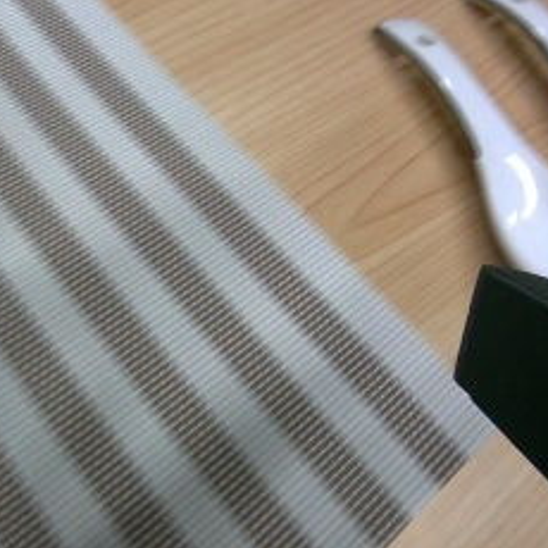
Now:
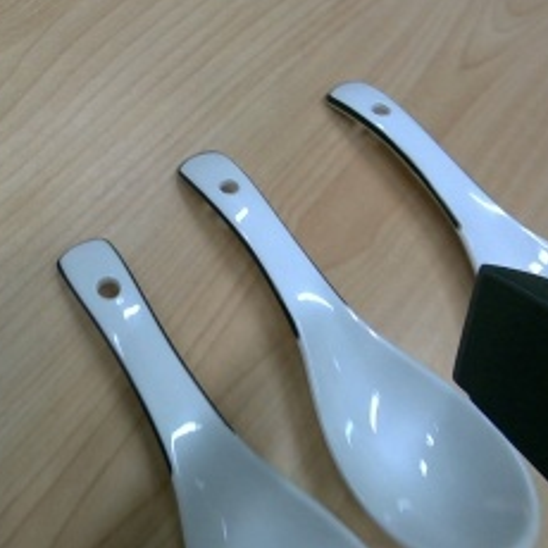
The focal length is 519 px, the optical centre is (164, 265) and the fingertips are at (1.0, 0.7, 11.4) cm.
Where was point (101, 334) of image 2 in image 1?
[425, 79]
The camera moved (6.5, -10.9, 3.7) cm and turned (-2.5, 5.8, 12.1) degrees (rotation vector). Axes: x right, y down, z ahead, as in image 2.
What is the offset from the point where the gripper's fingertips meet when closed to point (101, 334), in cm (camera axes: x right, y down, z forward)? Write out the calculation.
Same point in image 1: (425, 79)
Lens distortion: small
Without the rotation = (425, 79) rotated by (2.5, -5.8, -12.1) degrees = (321, 17)
Parallax in y = 17 - 334 = -317 px
Pixels from centre = 17 - 265 = -248 px
Depth = (focal length * move down - pixels from centre * move ahead) / parallax = (519 * (-10.9) - (-248) * 3.7) / (-317) = (-5657.1 - (-917.6)) / (-317) = -4739.5 / (-317) = 15.0 cm
Right of the camera = (x - centre x) * depth / focal length = (101 - 164) * 15.0 / 519 = -1.8 cm
Down from the camera = (y - centre y) * depth / focal length = (334 - 265) * 15.0 / 519 = 2.0 cm
From the fingertips = (right, down, depth) - fingertips = (-1.8, 2.0, 15.0) - (1.0, 0.7, 11.4) = (-2.8, 1.3, 3.6) cm
Would closing now pinch that exact spot? no
